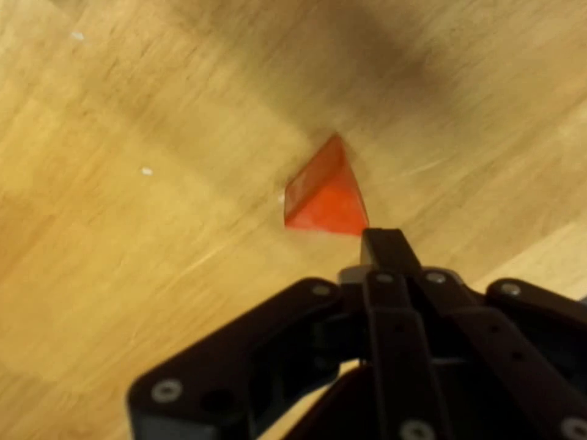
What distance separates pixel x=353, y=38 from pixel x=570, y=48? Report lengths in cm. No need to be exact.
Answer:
They're about 11cm apart.
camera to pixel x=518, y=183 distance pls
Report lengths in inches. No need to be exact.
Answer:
10in.
